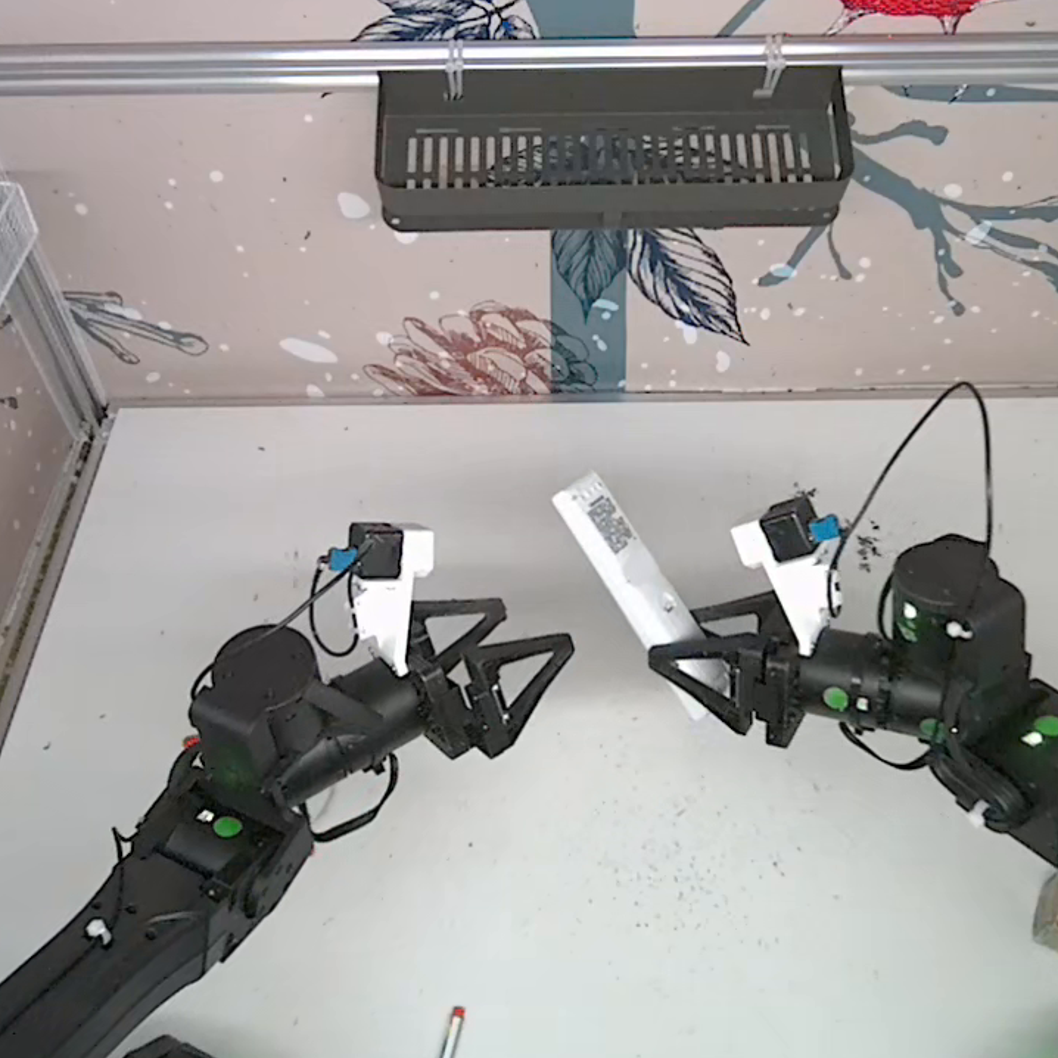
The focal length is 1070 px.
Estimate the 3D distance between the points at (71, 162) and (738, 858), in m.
0.907
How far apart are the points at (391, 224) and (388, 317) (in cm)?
28.6
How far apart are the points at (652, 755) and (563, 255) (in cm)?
53.6
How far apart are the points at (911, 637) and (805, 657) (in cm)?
7.9
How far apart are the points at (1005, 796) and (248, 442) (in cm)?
90.6
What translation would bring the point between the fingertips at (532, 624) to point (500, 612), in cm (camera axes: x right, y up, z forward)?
-2.4, 0.3, 4.4
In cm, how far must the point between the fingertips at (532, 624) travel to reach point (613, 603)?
5.7
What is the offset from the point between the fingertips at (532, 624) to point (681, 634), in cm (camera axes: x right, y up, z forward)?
10.2, -0.7, 0.0
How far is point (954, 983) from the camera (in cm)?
82.9
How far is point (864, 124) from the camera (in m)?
1.039
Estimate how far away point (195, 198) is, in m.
1.104
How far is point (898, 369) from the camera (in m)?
1.272
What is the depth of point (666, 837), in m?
0.911
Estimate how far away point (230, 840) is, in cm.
59.6
